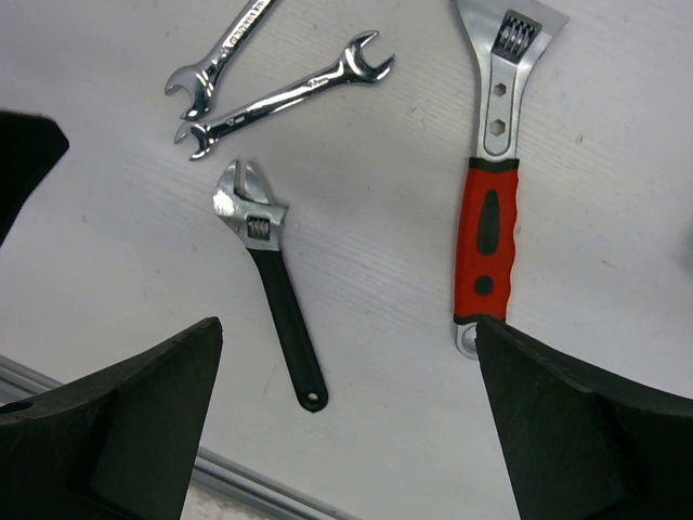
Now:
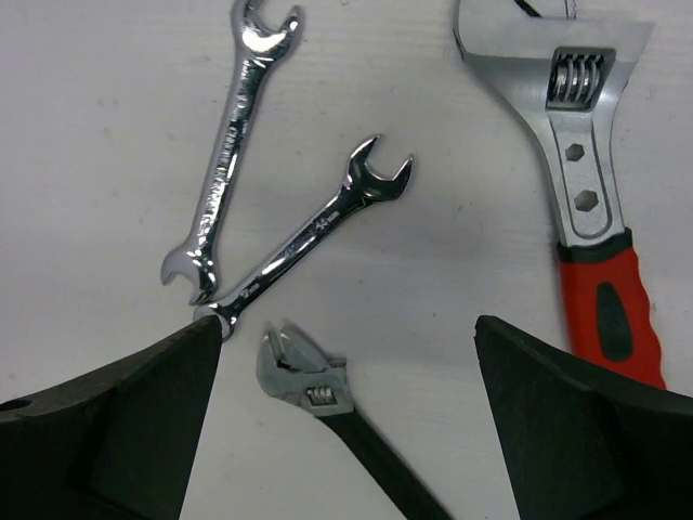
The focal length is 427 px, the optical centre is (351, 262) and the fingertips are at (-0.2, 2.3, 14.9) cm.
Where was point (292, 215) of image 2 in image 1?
[291, 72]
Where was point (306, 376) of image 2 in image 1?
[254, 206]
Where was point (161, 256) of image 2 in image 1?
[173, 68]
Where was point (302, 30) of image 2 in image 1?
out of view
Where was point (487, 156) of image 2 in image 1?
[444, 75]
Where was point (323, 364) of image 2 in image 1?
[270, 201]
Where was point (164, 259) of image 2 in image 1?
[174, 71]
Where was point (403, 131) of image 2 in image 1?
[393, 36]
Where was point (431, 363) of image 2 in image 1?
[352, 228]
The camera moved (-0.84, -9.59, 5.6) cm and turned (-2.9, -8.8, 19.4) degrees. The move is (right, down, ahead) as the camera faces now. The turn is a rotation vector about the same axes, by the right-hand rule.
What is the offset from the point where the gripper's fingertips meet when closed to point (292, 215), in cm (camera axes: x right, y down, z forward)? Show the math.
Same point in image 1: (291, 72)
Lens distortion: small
Corrected for the turn = (291, 72) rotated by (2.9, 8.8, -19.4) degrees = (292, 70)
Shift in y = 70 − 215 = -145 px
Pixels from centre = 70 − 262 = -192 px
Depth = (focal length × move down − pixels from centre × move ahead) ÷ shift = (427 × (-9.59) − (-192) × 5.6) ÷ (-145) = (-4094.93 − (-1075.2)) ÷ (-145) = -3019.73 ÷ (-145) = 20.8 cm
Right of the camera = (x − centre x) × depth ÷ focal length = (292 − 351) × 20.8 ÷ 427 = -2.9 cm
Down from the camera = (y − centre y) × depth ÷ focal length = (215 − 262) × 20.8 ÷ 427 = -2.3 cm
Offset = (right, down, depth) − fingertips = (-2.9, -2.3, 20.8) − (-0.2, 2.3, 14.9) = (-2.7, -4.6, 5.9) cm
Between the fingers? no
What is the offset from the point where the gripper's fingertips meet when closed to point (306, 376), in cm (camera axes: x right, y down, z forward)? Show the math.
Same point in image 1: (254, 206)
Lens distortion: small
Corrected for the turn = (254, 206) rotated by (2.9, 8.8, -19.4) degrees = (303, 210)
Shift in y = 210 − 376 = -166 px
Pixels from centre = 210 − 262 = -52 px
Depth = (focal length × move down − pixels from centre × move ahead) ÷ shift = (427 × (-9.59) − (-52) × 5.6) ÷ (-166) = (-4094.93 − (-291.2)) ÷ (-166) = -3803.73 ÷ (-166) = 22.9 cm
Right of the camera = (x − centre x) × depth ÷ focal length = (306 − 351) × 22.9 ÷ 427 = -2.4 cm
Down from the camera = (y − centre y) × depth ÷ focal length = (376 − 262) × 22.9 ÷ 427 = 6.1 cm
Offset = (right, down, depth) − fingertips = (-2.4, 6.1, 22.9) − (-0.2, 2.3, 14.9) = (-2.2, 3.8, 8.0) cm
Between the fingers? no
